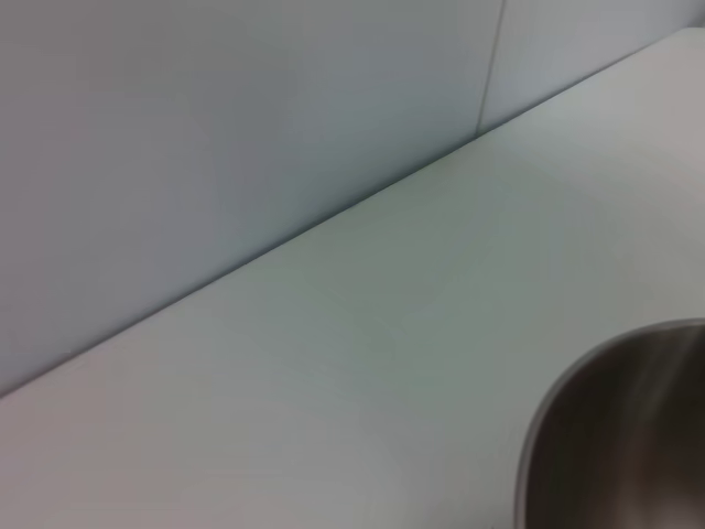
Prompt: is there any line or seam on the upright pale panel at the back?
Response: yes, a thin, nearly vertical seam runs down it toward the right side.

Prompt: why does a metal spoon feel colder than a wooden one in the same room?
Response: metal conducts heat away from your hand faster than wood does.

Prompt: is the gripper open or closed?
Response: can't tell, no jaws are clearly visible

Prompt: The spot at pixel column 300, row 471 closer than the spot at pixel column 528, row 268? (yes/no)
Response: yes

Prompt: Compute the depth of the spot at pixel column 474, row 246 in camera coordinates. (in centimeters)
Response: about 40.6 centimetres

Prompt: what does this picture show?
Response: a plain pale surface meeting a pale upright panel along a diagonal edge, with a dark rounded object with a lighter rim cut off at the bottom right.

